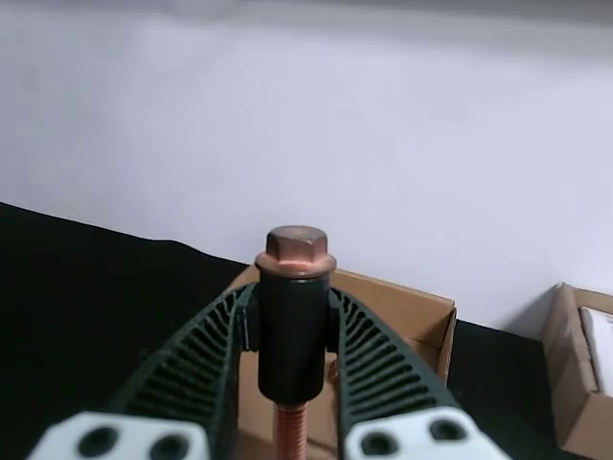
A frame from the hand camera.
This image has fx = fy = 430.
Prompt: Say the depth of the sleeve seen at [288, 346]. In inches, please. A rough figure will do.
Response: 5in.

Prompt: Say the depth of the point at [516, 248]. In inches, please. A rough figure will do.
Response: 13in.

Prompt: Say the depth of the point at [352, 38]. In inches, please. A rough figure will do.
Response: 12in.

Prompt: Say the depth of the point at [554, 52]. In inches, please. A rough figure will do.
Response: 10in.

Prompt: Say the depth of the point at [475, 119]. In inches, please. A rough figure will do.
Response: 11in.

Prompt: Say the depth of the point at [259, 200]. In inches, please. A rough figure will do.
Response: 15in.

